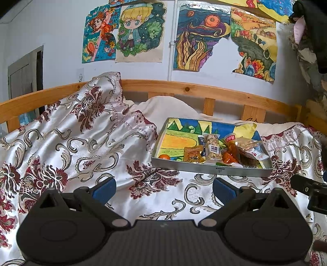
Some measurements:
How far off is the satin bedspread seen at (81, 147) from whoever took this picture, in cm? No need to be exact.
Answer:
~38 centimetres
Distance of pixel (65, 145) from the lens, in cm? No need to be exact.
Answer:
~33 centimetres
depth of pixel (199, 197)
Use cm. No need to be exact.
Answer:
~31 centimetres
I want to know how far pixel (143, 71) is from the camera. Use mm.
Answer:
~696 millimetres
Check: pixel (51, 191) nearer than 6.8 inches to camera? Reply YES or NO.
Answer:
YES
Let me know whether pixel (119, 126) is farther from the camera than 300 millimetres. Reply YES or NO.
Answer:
YES
